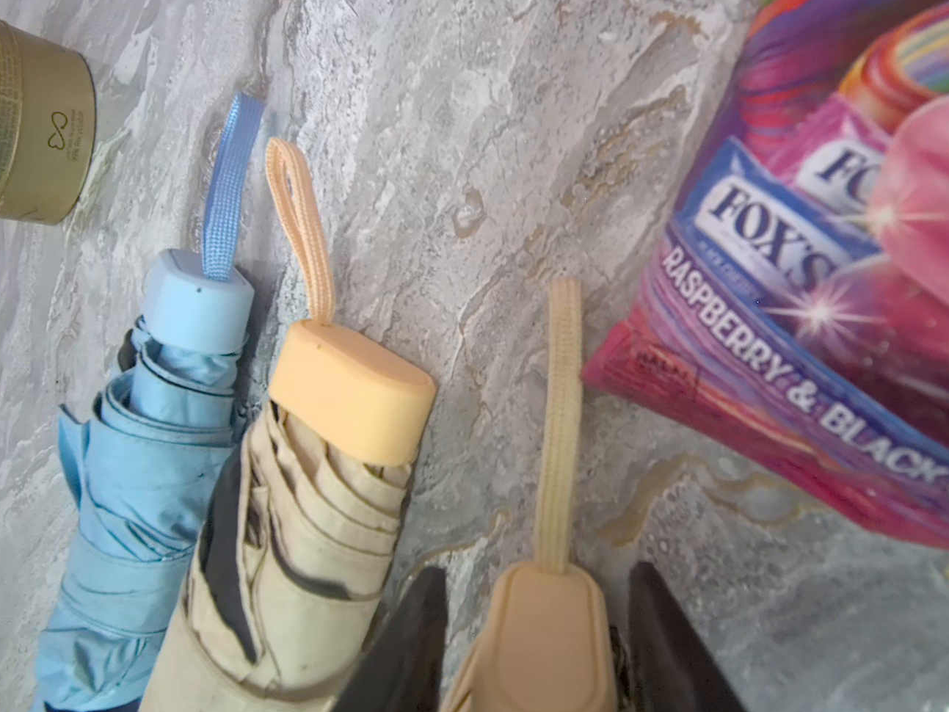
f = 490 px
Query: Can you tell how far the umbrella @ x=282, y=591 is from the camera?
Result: 13.1 centimeters.
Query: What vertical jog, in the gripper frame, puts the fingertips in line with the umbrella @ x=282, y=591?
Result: 3.2 centimeters down.
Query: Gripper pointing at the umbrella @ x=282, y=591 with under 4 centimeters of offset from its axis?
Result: No.
